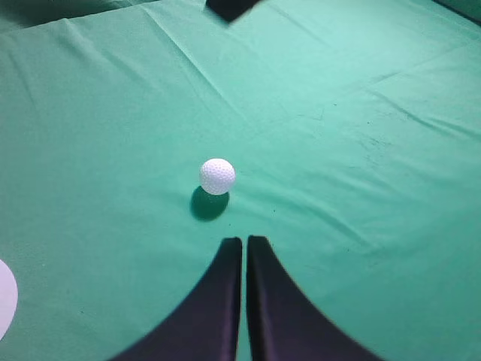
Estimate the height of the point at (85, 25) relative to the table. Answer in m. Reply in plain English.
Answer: Its height is 0.00 m.
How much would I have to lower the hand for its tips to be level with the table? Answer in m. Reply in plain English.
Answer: The drop is 0.23 m.
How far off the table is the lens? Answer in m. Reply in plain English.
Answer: It's 0.34 m up.
